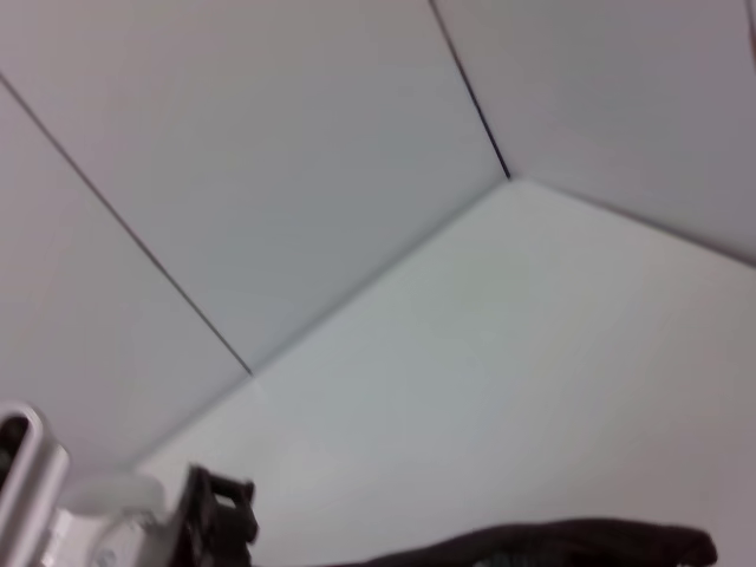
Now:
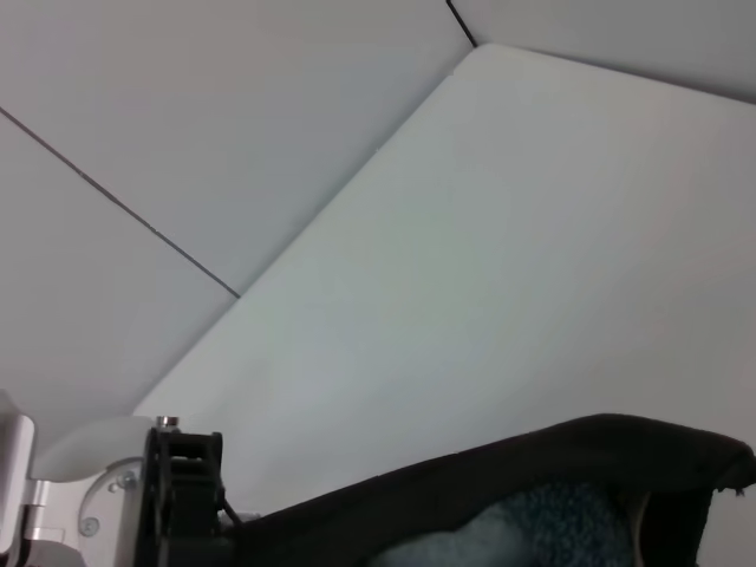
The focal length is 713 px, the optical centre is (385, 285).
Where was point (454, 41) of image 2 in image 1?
[490, 169]
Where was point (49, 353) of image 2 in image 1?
[64, 401]
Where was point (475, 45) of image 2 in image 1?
[509, 176]
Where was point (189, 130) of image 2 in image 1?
[237, 213]
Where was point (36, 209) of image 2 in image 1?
[84, 264]
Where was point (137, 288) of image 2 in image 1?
[160, 351]
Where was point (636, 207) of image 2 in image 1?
[642, 344]
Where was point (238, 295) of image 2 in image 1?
[251, 373]
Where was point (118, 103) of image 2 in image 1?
[179, 180]
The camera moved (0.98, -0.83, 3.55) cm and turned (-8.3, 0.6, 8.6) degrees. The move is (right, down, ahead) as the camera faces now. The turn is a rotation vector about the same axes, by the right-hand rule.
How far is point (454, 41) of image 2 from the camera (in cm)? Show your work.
Same point in image 1: (490, 169)
Lens distortion: small
Without the rotation = (490, 169) rotated by (8.3, -0.6, -8.6) degrees = (459, 46)
Parallax in x = 459 - 454 = 5 px, too small to triangulate
Depth ≈ 80.4 cm
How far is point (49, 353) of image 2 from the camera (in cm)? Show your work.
Same point in image 1: (64, 401)
Lens distortion: small
Without the rotation = (64, 401) rotated by (8.3, -0.6, -8.6) degrees = (74, 344)
Parallax in x = 74 - 49 = 25 px
Pixels from centre = 74 - 385 = -311 px
Depth = (focal length * move right - pixels from centre * move ahead) / parallax = (713 * 0.98 - (-311) * 3.55) / 25 = (698.74 - (-1104.05)) / 25 = 1802.79 / 25 = 72.1 cm
